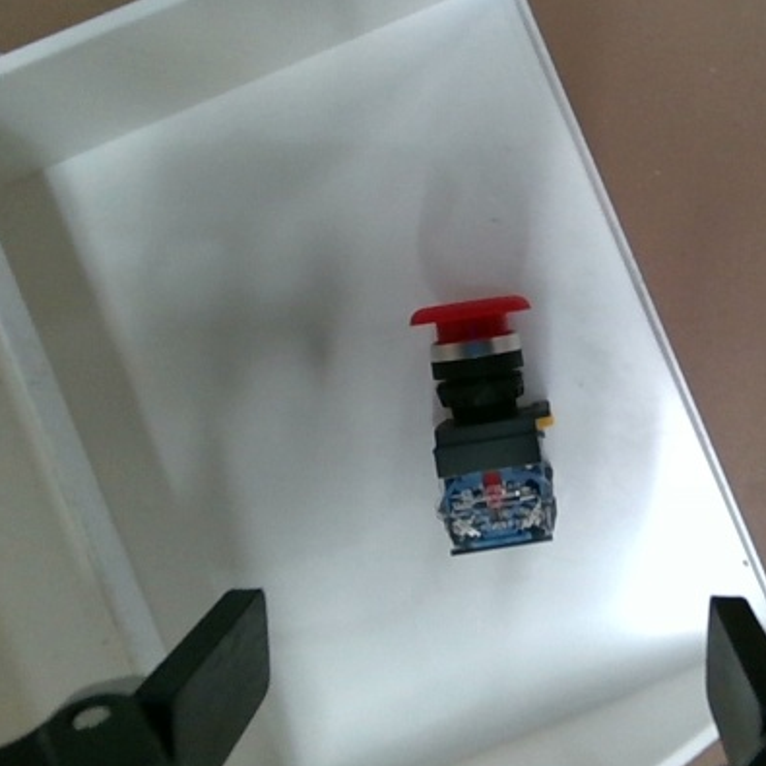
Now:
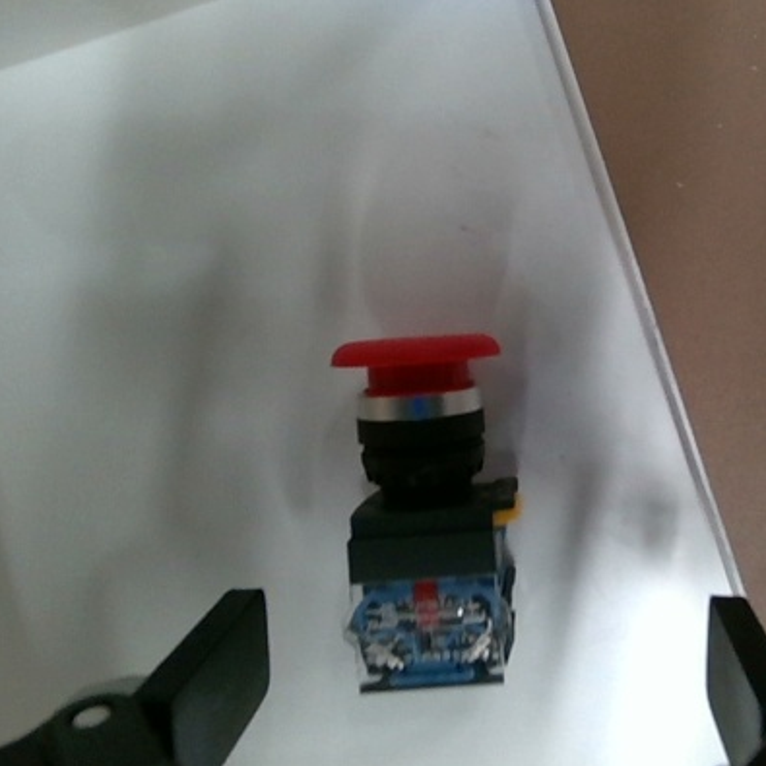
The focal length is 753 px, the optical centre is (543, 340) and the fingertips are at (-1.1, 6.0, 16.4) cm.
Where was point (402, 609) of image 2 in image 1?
[476, 493]
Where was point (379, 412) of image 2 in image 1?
[447, 354]
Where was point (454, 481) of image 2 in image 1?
[506, 400]
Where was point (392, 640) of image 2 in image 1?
[471, 516]
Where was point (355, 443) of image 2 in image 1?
[432, 378]
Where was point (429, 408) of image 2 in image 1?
[483, 349]
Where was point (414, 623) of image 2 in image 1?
[485, 503]
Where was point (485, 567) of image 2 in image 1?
[533, 459]
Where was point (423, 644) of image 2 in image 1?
[493, 517]
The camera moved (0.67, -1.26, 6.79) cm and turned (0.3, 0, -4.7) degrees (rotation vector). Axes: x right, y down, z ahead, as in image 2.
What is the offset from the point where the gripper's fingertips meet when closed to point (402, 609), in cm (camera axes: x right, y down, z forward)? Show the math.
In image 1: (476, 493)
Lens distortion: small
Without the rotation = (476, 493) rotated by (-0.3, 0, 4.7) degrees = (463, 491)
Disparity in y = 491 - 609 = -118 px
Pixels from centre = 491 - 340 = 151 px
Depth = (focal length * move down - pixels from centre * move ahead) / disparity = (753 * (-1.26) - 151 * 6.79) / (-118) = (-948.78 - 1025.29) / (-118) = -1974.07 / (-118) = 16.7 cm
Right of the camera = (x - centre x) * depth / focal length = (402 - 543) * 16.7 / 753 = -3.1 cm
Down from the camera = (y - centre y) * depth / focal length = (609 - 340) * 16.7 / 753 = 6.0 cm
Offset = (right, down, depth) - fingertips = (-3.1, 6.0, 16.7) - (-1.1, 6.0, 16.4) = (-2.0, 0.0, 0.3) cm
Between the fingers? maybe
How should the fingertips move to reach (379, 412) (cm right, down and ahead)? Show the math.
In image 1: (447, 354)
Lens distortion: small
Without the rotation = (447, 354) rotated by (-0.3, 0, 4.7) degrees = (446, 350)
Disparity in x = 446 - 379 = 67 px
Pixels from centre = 446 - 543 = -97 px
Depth = (focal length * move right - pixels from centre * move ahead) / disparity = (753 * 0.67 - (-97) * 6.79) / 67 = (504.51 - (-658.63)) / 67 = 1163.14 / 67 = 17.4 cm
Right of the camera = (x - centre x) * depth / focal length = (379 - 543) * 17.4 / 753 = -3.8 cm
Down from the camera = (y - centre y) * depth / focal length = (412 - 340) * 17.4 / 753 = 1.7 cm
Offset = (right, down, depth) - fingertips = (-3.8, 1.7, 17.4) - (-1.1, 6.0, 16.4) = (-2.7, -4.3, 1.0) cm
Between the fingers? no
